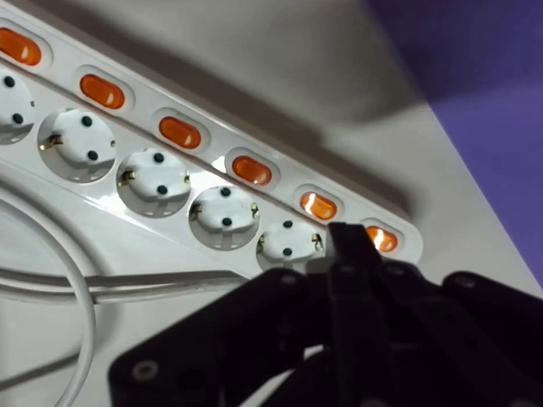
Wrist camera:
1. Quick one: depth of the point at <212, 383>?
approximately 86 mm
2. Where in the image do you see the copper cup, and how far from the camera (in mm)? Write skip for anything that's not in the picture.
skip
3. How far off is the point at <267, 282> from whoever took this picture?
approximately 118 mm
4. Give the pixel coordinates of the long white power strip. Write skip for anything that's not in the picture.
<142, 110>
